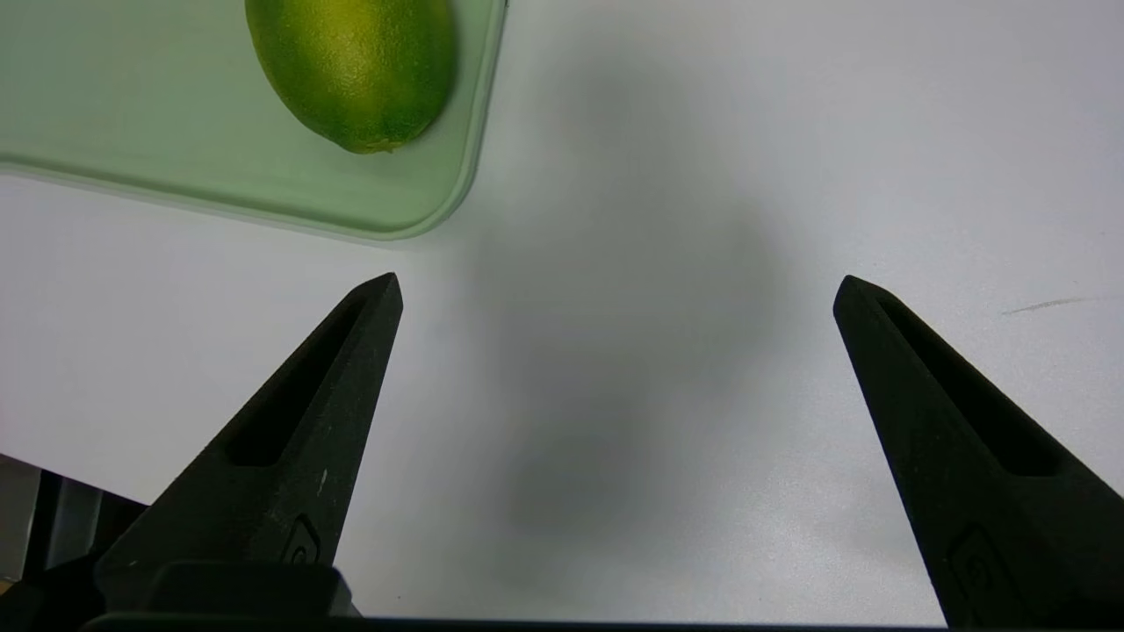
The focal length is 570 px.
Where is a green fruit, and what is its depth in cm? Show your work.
Location: (356, 55)
Edges: (267, 76), (453, 76)
Size in the image = 453 - 267 = 186 px
Real size ≈ 6.1 cm
Depth = focal length * real size / size in the image = 570 * 6.1 / 186 = 18.7 cm
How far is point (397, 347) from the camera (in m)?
0.23
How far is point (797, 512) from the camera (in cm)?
19.9
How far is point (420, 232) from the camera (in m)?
0.23
